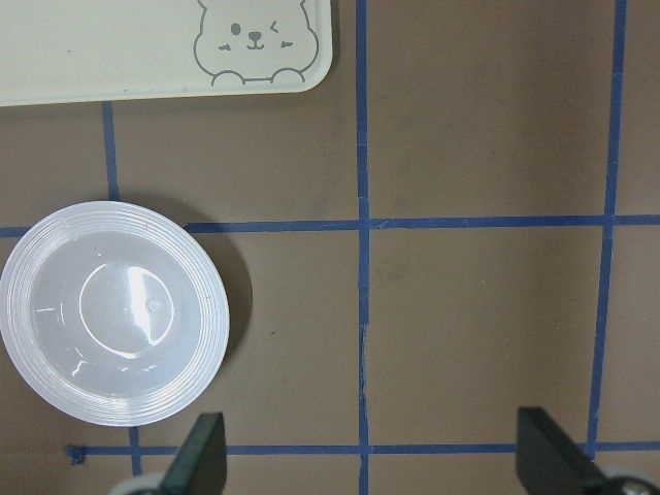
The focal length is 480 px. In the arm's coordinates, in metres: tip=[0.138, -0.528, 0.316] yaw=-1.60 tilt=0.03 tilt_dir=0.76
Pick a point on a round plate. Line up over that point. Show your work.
Round plate: at (116, 311)
Going straight down, the gripper lands at: (352, 276)
Gap right in the image ≈ -0.240 m
Gap up in the image ≈ -0.032 m
Image right, in the arm's axes = (cos(yaw), sin(yaw)) = (cos(-1.60), sin(-1.60)) = (-0.029, -1.000)
Image up, in the arm's axes = (-sin(yaw), cos(yaw)) = (1.000, -0.029)
Move = gap right × image right + gap up × image up = -0.240 × (-0.029, -1.000) + (-0.032) × (1.000, -0.029) = (-0.025, 0.241) m
Target = tip + move = (0.138, -0.528) + (-0.025, 0.241) = (0.113, -0.287) m
Length of the move = √((-0.025)² + 0.241²) = 0.242 m
Lined up already (within 0.02 m)? 0.242 ≥ 0.02, so no
